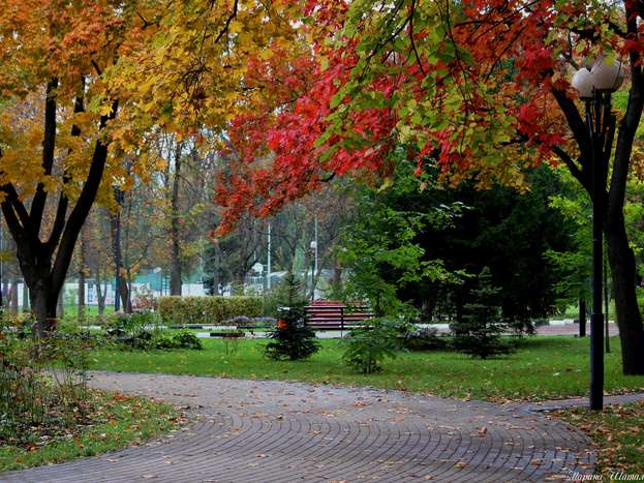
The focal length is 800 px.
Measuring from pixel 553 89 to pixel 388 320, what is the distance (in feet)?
17.0

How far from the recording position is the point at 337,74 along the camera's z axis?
36.6ft

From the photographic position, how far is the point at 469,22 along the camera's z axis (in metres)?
11.3

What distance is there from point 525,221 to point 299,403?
14771 millimetres

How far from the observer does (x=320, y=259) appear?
5631 centimetres

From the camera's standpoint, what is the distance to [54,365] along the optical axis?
10223 millimetres

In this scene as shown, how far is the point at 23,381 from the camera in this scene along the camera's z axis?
935 centimetres

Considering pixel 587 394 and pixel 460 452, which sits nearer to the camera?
pixel 460 452

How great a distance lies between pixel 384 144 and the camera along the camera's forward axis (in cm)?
980

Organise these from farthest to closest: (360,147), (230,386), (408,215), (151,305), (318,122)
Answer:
(151,305) > (408,215) > (230,386) > (318,122) > (360,147)

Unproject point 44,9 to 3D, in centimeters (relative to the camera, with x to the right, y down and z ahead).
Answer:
(-517, -432, 1495)

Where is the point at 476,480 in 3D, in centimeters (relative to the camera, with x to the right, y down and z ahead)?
(132, 204, 687)

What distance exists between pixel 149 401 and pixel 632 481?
7.36 metres

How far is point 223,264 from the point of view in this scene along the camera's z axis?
54791 millimetres

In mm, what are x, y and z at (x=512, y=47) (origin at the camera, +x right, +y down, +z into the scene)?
(3124, -3192, 13182)

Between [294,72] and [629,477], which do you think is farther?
[294,72]

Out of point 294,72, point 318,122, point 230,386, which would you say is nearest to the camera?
point 318,122

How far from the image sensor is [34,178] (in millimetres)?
17495

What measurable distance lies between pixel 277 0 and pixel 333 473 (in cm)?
546

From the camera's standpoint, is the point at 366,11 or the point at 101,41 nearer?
the point at 366,11

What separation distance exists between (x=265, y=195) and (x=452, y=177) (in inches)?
155

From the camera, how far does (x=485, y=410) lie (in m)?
10.8

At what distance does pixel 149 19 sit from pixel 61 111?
1644 centimetres
